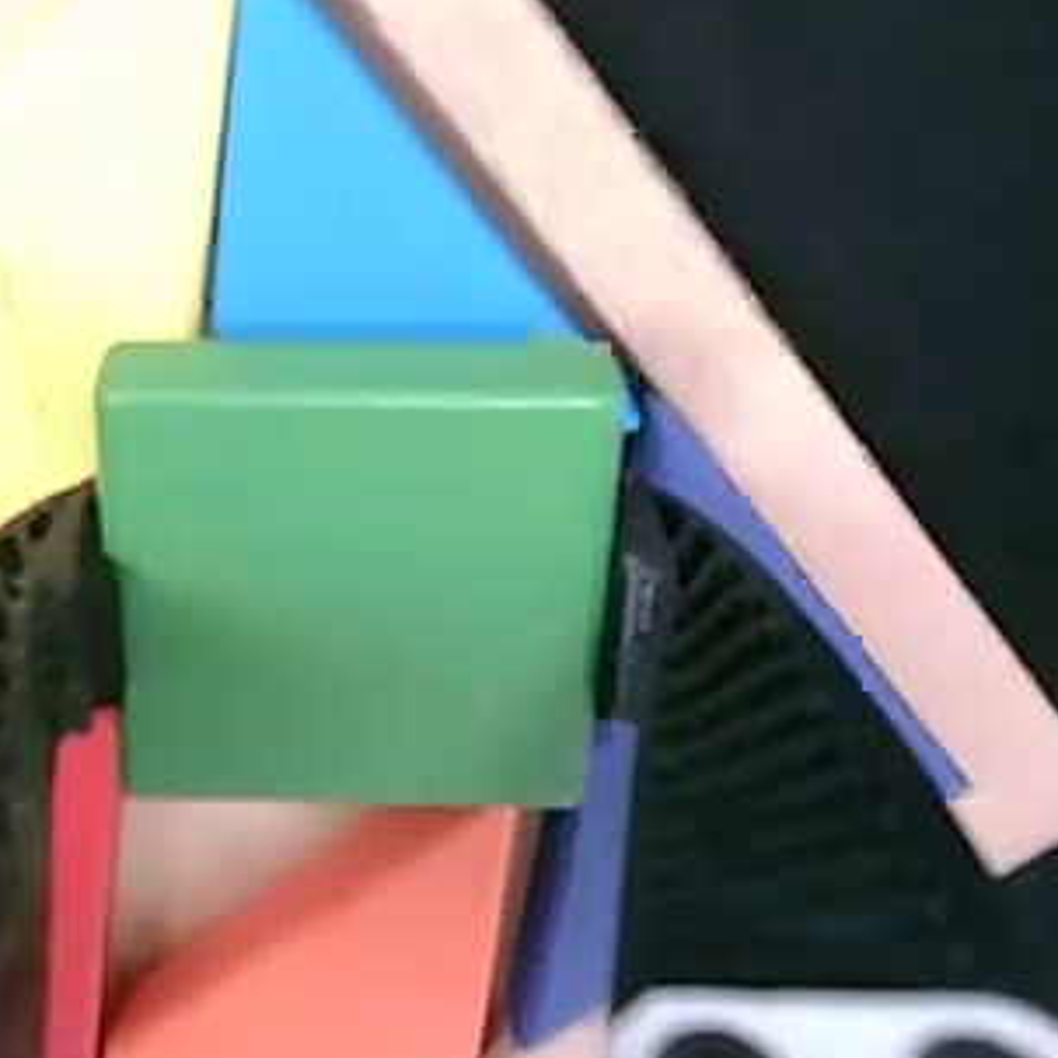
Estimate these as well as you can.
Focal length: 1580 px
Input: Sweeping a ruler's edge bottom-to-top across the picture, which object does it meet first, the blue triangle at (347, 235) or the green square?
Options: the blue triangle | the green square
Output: the green square
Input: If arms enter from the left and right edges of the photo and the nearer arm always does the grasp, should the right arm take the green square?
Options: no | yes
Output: no
